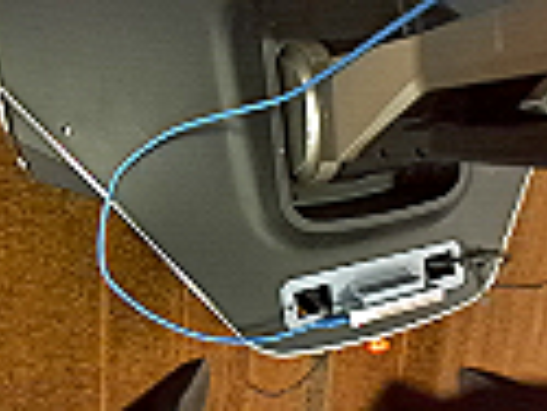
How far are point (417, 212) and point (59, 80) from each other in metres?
0.36

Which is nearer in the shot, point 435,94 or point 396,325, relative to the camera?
point 435,94

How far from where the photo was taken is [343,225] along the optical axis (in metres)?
0.39

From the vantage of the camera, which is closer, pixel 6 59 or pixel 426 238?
pixel 6 59

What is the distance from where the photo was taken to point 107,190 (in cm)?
34.2

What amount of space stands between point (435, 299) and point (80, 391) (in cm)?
60.8

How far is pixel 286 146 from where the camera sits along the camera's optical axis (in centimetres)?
34.9

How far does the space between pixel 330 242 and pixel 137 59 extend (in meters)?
0.25

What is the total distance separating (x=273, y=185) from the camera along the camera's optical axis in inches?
14.43

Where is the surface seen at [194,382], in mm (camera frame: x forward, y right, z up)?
(111, -22, -50)

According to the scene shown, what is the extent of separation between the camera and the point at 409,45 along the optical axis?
0.23m

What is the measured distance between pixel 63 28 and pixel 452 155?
32.1cm

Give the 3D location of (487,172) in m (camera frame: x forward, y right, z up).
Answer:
(0.472, 0.253, 0.039)

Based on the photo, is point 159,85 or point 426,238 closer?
point 159,85

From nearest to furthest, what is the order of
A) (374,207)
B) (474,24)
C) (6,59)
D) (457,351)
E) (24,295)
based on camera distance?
1. (474,24)
2. (6,59)
3. (374,207)
4. (24,295)
5. (457,351)

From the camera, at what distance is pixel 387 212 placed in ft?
1.32

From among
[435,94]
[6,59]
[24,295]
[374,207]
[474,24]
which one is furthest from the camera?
[24,295]

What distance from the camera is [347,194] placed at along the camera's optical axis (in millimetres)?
445

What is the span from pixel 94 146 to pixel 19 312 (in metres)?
0.45

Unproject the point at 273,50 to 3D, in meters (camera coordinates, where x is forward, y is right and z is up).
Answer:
(0.334, 0.000, 0.131)

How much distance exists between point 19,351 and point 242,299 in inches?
18.92

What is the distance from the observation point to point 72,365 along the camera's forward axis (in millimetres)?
666

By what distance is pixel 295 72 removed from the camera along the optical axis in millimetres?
315
